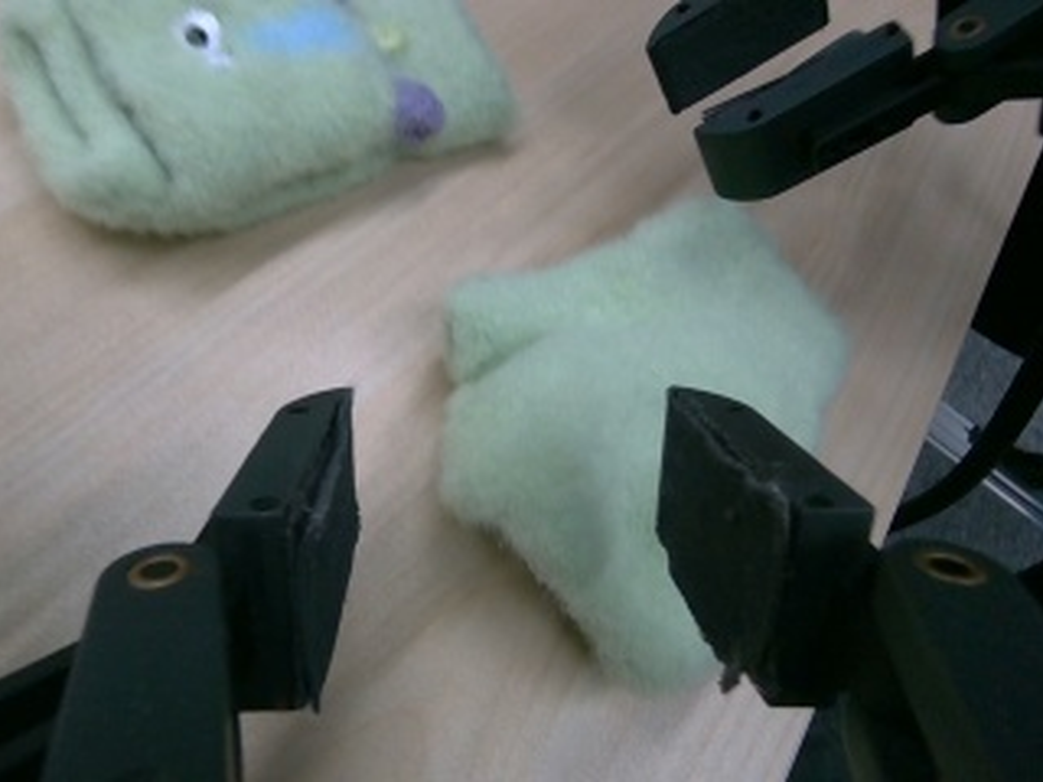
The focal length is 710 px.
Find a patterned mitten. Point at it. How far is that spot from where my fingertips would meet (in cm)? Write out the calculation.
Where the fingertips would meet: at (516, 438), depth ≈ 11.4 cm
Patterned mitten: at (239, 99), depth ≈ 14.5 cm
Forward = object depth − fingertip depth = 14.5 − 11.4 = 3.1 cm
Right of the fingertips ≈ -5.4 cm
Down from the fingertips ≈ -6.8 cm
Total distance = √(forward² + right² + down²) = √(3.1² + (-5.4)² + (-6.8)²) = 9.2 cm
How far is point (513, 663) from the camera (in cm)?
13.1
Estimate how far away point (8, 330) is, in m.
0.133
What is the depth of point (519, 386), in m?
0.134
